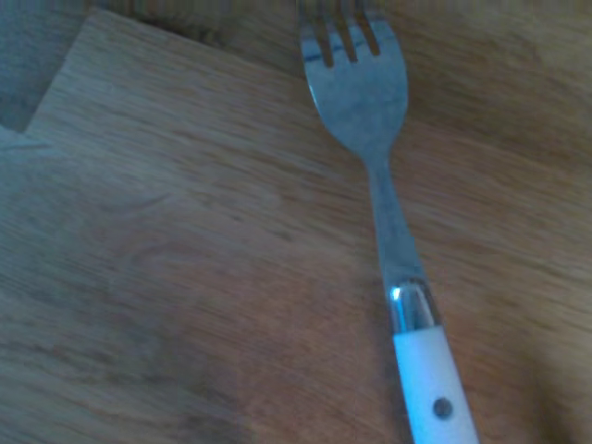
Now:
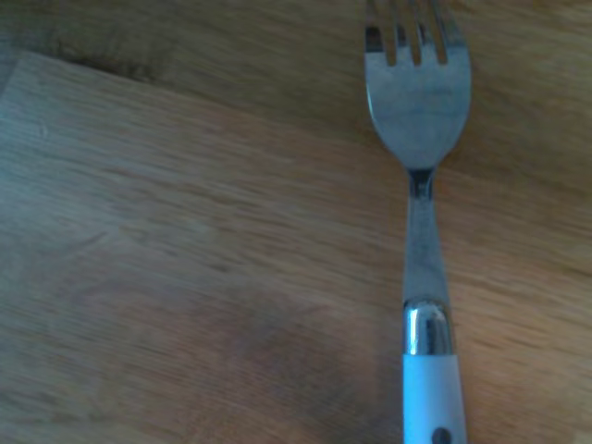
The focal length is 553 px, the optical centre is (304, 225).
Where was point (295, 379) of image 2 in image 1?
[356, 351]
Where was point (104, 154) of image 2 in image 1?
[171, 116]
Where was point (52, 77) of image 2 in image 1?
[122, 35]
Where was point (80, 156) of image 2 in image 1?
[147, 116]
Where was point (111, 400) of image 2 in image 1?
[168, 360]
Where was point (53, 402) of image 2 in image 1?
[108, 358]
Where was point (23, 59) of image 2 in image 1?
[93, 16]
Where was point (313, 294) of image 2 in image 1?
[377, 268]
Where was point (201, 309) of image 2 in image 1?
[263, 275]
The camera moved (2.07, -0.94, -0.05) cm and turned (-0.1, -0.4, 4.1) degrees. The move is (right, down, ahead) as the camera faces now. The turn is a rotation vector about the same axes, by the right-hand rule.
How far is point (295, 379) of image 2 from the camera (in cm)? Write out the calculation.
Match in image 1: (356, 351)
Lens distortion: small
Without the rotation = (356, 351) rotated by (0.1, 0.4, -4.1) degrees = (369, 346)
Parallax in x = 369 - 295 = 74 px
Pixels from centre = 369 - 304 = 65 px
Depth = (focal length * move right - pixels from centre * move ahead) / parallax = (553 * 2.07 - 65 * (-0.05)) / 74 = (1144.71 - (-3.25)) / 74 = 1147.96 / 74 = 15.5 cm
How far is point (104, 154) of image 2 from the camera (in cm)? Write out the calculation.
Match in image 1: (171, 116)
Lens distortion: small
Without the rotation = (171, 116) rotated by (0.1, 0.4, -4.1) degrees = (168, 125)
Parallax in x = 168 - 104 = 64 px
Pixels from centre = 168 - 304 = -136 px
Depth = (focal length * move right - pixels from centre * move ahead) / parallax = (553 * 2.07 - (-136) * (-0.05)) / 64 = (1144.71 - 6.8) / 64 = 1137.91 / 64 = 17.8 cm
